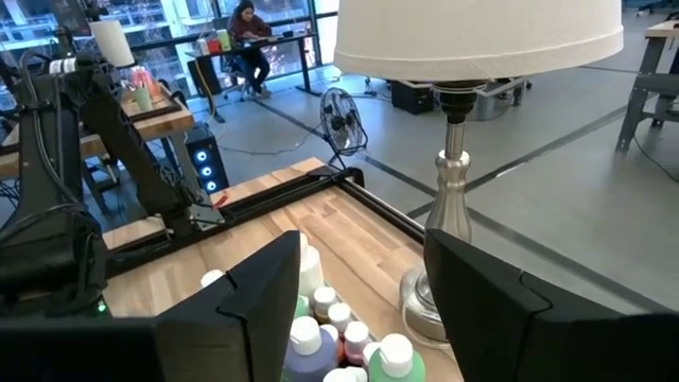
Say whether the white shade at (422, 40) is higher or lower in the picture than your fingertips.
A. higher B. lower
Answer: A.
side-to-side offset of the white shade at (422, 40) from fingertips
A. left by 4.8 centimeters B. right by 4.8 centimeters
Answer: B.
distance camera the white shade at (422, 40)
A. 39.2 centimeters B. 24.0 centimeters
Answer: B.
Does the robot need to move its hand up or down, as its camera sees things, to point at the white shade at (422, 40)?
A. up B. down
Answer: A.
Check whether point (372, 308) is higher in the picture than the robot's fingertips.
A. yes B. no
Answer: B.
